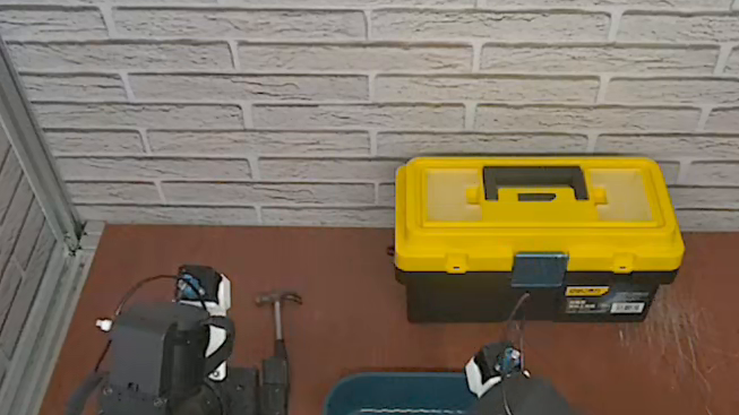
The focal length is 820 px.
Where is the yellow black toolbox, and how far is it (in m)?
(477, 238), 1.007 m
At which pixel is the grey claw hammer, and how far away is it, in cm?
(278, 301), 113.8 cm
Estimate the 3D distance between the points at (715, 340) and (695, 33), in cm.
40.2
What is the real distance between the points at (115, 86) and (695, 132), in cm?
78.7
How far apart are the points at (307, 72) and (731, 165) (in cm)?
61.4
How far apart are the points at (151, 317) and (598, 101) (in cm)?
73.9
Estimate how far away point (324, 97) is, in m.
1.098
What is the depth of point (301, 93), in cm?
109.1
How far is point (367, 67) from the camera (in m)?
1.061
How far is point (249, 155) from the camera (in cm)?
116.5
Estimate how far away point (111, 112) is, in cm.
111.4
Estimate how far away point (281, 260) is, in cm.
120.1
